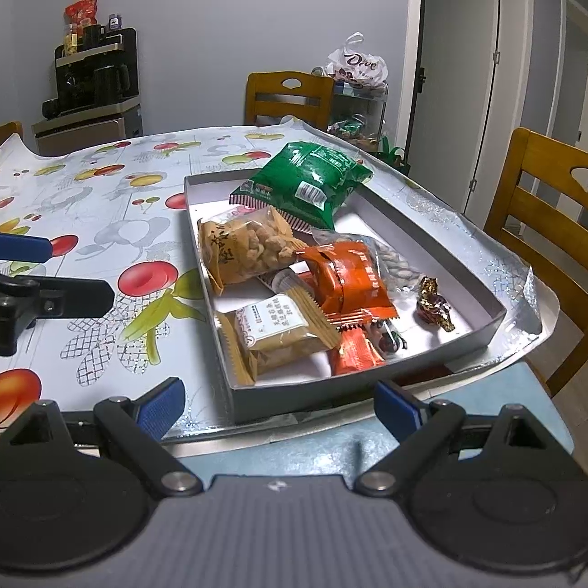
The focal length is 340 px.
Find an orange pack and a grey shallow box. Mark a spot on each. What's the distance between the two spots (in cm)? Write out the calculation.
Orange pack: pixel (349, 276), depth: about 21.0 cm
Grey shallow box: pixel (302, 400), depth: about 16.9 cm
Gap across the image: about 7.5 cm
Depth gap = 21.0 - 16.9 = 4.1 cm
Distance = sqrt(gap across the image^2 + depth gap^2) = sqrt(7.5^2 + 4.1^2) = 8.5 cm
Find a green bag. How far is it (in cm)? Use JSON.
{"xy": [311, 181], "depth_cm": 29.6}
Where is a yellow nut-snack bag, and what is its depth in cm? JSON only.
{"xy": [248, 247], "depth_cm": 23.4}
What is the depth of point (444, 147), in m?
2.255
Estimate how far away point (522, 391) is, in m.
0.187
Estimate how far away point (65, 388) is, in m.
0.185
